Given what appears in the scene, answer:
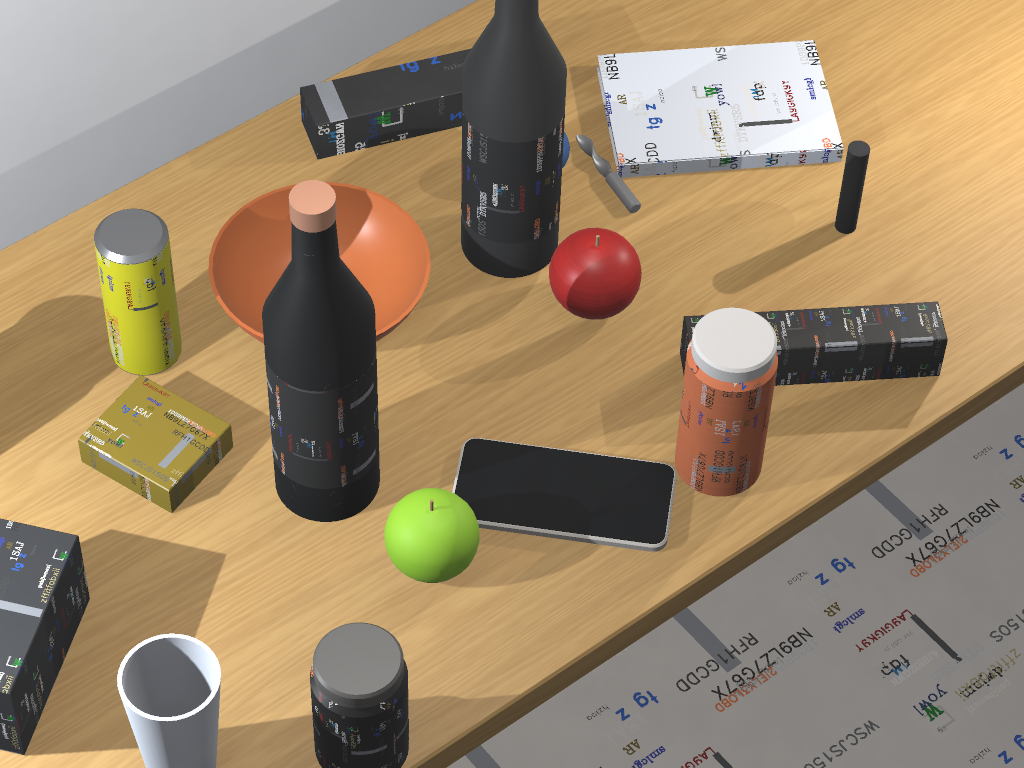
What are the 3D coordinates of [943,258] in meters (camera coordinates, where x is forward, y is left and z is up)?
(2.088, -0.337, 0.098)

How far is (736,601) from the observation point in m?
2.70

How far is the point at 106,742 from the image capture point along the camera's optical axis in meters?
1.80

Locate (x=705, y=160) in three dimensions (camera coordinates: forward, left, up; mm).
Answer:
(2131, -154, 178)

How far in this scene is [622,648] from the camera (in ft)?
6.19

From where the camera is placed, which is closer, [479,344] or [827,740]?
[479,344]

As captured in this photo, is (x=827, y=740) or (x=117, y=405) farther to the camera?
(x=827, y=740)

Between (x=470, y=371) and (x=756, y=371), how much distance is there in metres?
0.27

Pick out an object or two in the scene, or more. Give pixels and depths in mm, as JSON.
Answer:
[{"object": "can", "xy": [138, 291], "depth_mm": 1918}, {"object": "jar", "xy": [726, 401], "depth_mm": 1846}]

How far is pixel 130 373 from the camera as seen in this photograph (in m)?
1.99

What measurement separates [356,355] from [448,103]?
1.352 ft

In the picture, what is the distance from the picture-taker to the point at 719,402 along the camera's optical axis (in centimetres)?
184.8

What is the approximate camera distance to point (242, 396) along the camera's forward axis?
1.99 metres

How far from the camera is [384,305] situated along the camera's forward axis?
2036mm

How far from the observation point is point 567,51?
2.22 m

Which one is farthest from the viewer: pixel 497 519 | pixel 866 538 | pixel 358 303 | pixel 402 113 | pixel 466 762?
pixel 866 538

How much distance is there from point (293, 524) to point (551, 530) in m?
0.18

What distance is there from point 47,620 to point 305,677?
0.596 ft
